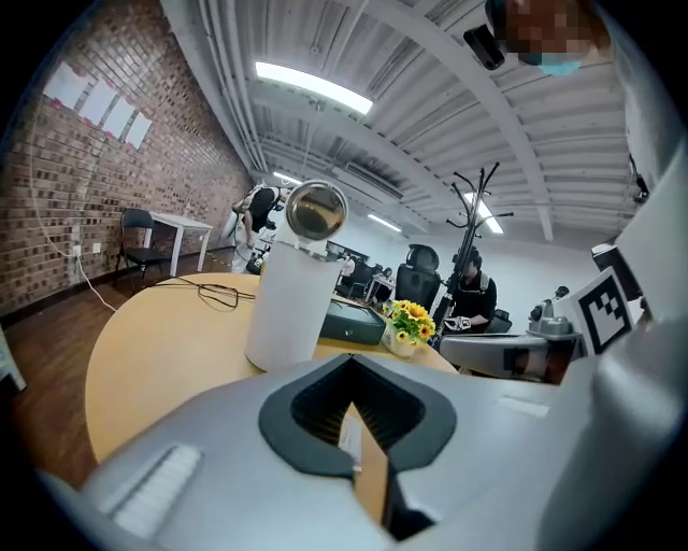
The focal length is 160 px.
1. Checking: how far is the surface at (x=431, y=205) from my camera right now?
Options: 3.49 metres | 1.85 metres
3.49 metres
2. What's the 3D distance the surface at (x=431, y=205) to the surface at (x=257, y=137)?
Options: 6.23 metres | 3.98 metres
3.98 metres
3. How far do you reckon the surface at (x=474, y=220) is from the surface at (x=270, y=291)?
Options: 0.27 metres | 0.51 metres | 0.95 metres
0.95 metres
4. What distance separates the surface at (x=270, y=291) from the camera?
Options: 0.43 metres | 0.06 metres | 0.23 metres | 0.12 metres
0.23 metres
